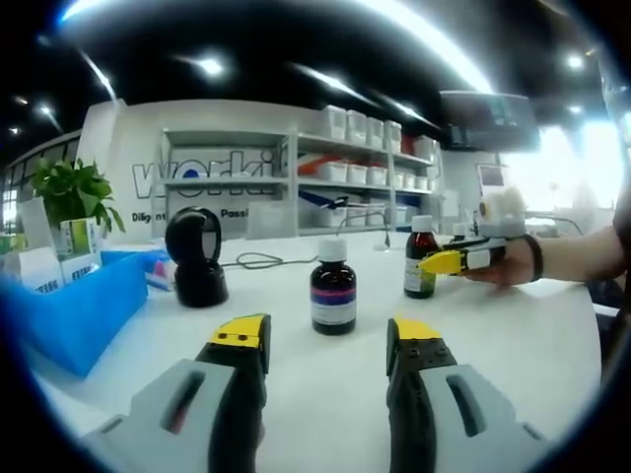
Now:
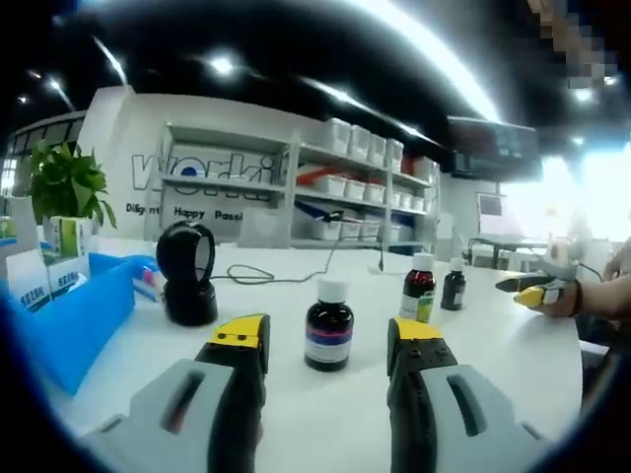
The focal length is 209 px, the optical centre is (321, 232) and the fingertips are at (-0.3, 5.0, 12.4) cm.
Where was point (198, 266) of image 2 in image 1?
[206, 249]
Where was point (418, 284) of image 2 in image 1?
[419, 246]
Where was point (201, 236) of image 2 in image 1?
[206, 219]
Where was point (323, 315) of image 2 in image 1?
[326, 275]
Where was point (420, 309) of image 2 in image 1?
[424, 274]
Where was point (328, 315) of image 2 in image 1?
[331, 275]
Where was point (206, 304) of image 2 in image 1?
[216, 285]
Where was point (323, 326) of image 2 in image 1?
[327, 286]
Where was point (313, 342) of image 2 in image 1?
[317, 304]
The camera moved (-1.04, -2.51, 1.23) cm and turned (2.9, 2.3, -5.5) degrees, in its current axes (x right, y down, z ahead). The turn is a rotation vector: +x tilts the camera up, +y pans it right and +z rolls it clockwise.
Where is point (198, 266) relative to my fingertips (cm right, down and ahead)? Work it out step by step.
In image 1: (206, 249)
Lens distortion: too large to triangulate
Estimated depth ≈ 24.8 cm
Right of the camera ≈ -16.9 cm
Down from the camera ≈ 4.6 cm
From the fingertips = (right, down, depth) - fingertips = (-16.9, 4.6, 24.8) - (-0.3, 5.0, 12.4) = (-16.6, -0.4, 12.4) cm
Between the fingers? no
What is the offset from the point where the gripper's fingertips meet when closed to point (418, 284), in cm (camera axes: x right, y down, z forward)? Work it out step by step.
In image 1: (419, 246)
Lens distortion: too large to triangulate
Estimated depth ≈ 25.2 cm
Right of the camera ≈ 13.0 cm
Down from the camera ≈ 6.9 cm
From the fingertips = (right, down, depth) - fingertips = (13.0, 6.9, 25.2) - (-0.3, 5.0, 12.4) = (13.3, 1.9, 12.8) cm
Between the fingers? no
